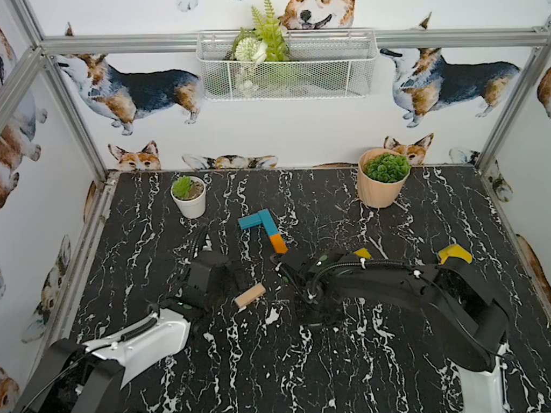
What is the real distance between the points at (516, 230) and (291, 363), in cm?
75.6
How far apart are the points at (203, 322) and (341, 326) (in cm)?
37.8
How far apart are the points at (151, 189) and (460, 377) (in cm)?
94.4
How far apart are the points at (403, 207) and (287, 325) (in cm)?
48.6
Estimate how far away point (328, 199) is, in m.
1.176
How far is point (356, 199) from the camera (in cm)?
117.2
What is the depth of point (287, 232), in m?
1.095
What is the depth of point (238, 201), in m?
1.169
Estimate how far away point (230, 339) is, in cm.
90.2
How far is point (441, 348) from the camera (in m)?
0.538
